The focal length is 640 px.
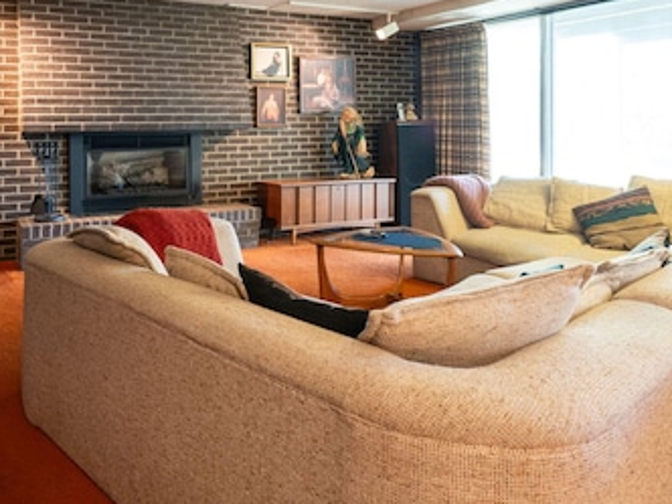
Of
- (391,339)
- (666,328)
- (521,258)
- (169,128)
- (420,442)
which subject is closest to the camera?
(420,442)

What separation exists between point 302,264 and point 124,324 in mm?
3568

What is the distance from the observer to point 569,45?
5765mm

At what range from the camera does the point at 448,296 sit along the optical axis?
127cm

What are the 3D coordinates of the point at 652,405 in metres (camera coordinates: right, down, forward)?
(0.55, 0.27, 1.28)

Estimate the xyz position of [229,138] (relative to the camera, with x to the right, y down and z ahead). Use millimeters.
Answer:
(-1029, -1092, 5991)

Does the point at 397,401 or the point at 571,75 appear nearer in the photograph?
the point at 397,401

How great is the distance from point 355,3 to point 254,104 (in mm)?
1317

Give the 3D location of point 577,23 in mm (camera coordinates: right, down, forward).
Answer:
(2019, -1964, 5686)

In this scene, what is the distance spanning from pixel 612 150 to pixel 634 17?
106cm

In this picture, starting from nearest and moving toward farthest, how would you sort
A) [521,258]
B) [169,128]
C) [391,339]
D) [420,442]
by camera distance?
[420,442] → [391,339] → [521,258] → [169,128]

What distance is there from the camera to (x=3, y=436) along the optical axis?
2.13 meters

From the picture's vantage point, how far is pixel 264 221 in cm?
614

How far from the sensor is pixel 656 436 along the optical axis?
1318 mm

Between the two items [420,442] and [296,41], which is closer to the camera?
[420,442]

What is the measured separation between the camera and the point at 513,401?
1030mm

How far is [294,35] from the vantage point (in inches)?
244

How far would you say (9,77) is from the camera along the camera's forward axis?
4.68m

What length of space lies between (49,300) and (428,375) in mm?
1378

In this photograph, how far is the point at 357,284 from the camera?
4.49 metres

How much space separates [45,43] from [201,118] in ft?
4.96

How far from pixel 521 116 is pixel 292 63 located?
7.28 feet

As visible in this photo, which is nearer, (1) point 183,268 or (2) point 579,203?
(1) point 183,268
